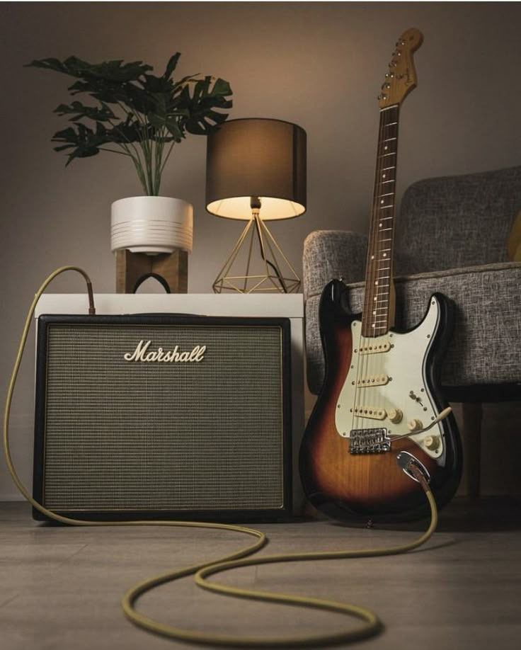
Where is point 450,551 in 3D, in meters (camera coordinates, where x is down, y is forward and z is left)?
(0.32, 1.06, -0.27)

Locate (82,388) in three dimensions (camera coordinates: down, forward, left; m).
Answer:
(0.12, 1.39, 0.33)

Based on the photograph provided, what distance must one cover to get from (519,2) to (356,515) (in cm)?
171

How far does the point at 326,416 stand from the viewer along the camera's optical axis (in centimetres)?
135

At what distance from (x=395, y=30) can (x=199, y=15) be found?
583mm

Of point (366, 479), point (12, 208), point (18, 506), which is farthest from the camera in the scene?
point (12, 208)

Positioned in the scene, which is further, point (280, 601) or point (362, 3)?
point (362, 3)

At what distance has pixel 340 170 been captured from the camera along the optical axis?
2.20 m

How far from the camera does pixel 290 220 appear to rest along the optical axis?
2178 millimetres

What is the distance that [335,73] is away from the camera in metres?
2.21

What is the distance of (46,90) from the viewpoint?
2.18 m

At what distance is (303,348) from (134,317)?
1.17 ft

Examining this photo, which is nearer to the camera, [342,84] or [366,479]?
[366,479]

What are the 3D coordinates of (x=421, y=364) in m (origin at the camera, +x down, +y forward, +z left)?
(0.07, 1.28, -0.28)

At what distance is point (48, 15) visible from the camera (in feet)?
7.23

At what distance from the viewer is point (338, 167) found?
2.20 metres

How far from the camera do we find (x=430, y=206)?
199cm

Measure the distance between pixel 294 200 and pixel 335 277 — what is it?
31cm

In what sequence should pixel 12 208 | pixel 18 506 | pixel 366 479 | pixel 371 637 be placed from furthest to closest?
pixel 12 208 > pixel 18 506 > pixel 366 479 > pixel 371 637

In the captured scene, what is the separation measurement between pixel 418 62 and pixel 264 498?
1.46 metres

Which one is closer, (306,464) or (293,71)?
(306,464)

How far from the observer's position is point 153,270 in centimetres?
180

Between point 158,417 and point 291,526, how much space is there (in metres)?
0.31
